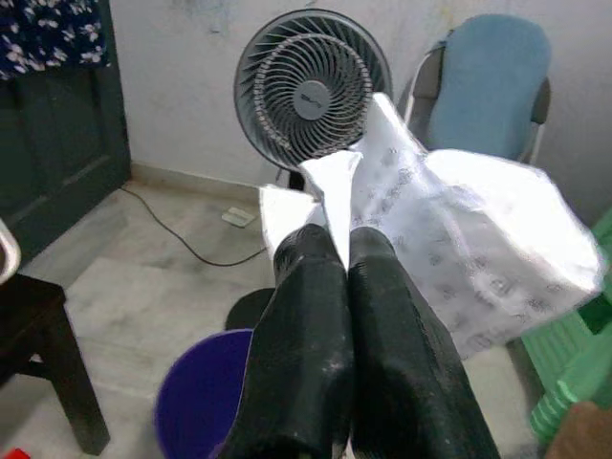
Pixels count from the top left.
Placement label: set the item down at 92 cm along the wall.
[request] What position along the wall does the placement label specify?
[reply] 92 cm
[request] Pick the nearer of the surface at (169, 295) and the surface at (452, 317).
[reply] the surface at (452, 317)
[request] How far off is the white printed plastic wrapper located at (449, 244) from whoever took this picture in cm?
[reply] approx. 9.8 centimetres
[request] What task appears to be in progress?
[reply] Handling a white printed sheet or wrapper
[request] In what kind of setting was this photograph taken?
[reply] An indoor room with a pale tiled floor
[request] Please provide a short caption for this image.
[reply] Black gripper holding white printed material indoors
